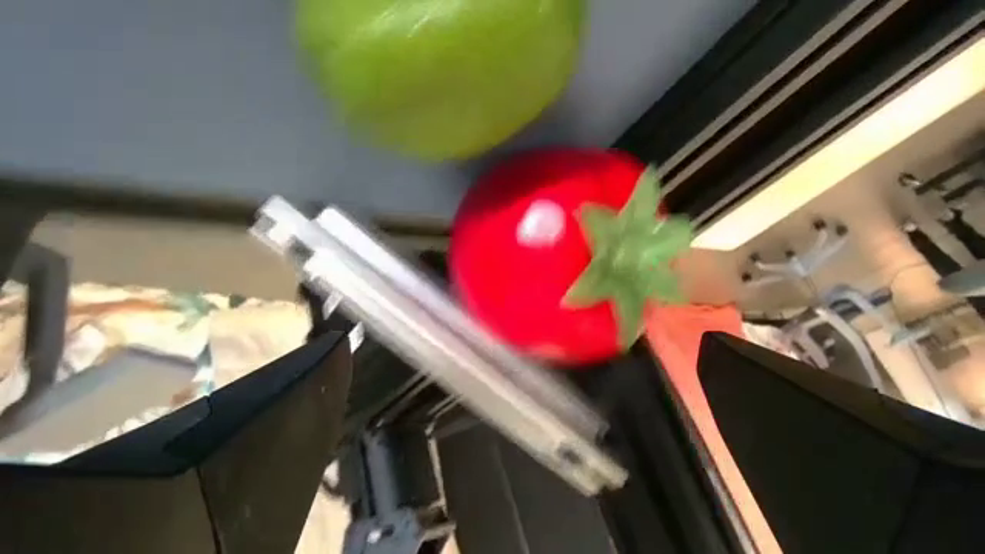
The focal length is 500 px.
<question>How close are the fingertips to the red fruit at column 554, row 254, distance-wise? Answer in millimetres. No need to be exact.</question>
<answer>Roughly 49 millimeters.</answer>
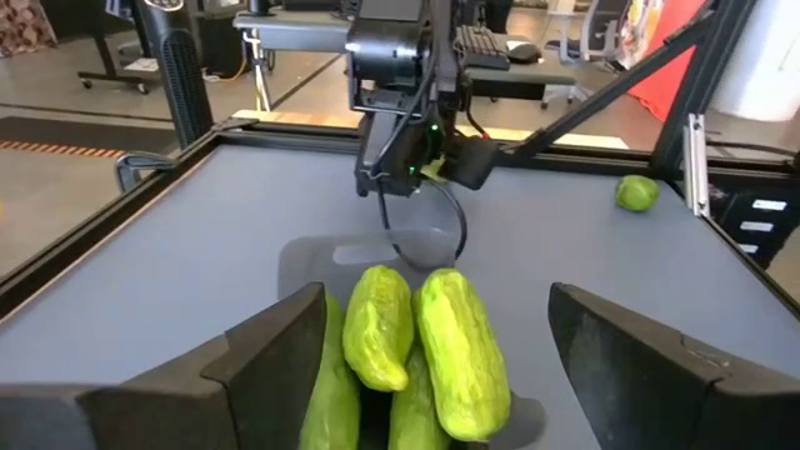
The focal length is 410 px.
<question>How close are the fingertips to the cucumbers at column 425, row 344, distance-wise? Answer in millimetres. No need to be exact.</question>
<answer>Roughly 158 millimeters.</answer>
